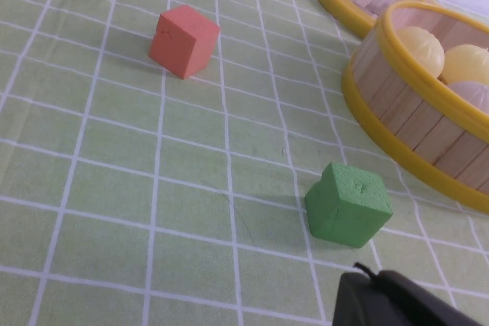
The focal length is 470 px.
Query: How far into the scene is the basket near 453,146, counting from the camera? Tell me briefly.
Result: The depth is 34.5 centimeters.
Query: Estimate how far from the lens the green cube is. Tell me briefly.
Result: Roughly 26.4 centimeters from the viewpoint.
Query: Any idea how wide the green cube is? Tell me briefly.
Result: I'd say 5.2 centimeters.
